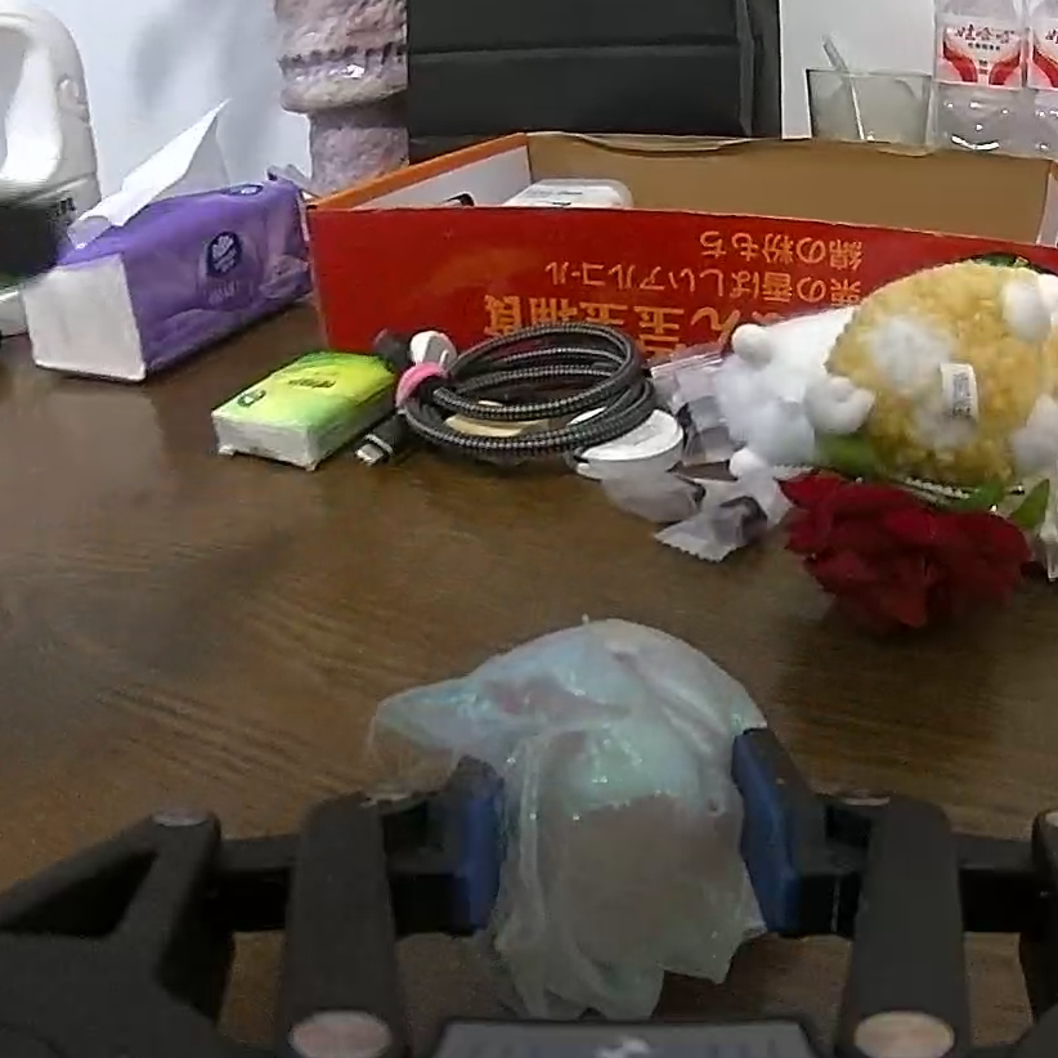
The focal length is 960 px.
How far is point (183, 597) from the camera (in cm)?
26.0
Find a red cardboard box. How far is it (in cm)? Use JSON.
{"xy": [740, 228], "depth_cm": 32.7}
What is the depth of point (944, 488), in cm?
21.0
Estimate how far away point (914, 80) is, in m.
0.595
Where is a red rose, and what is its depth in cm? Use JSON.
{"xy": [897, 565], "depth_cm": 21.4}
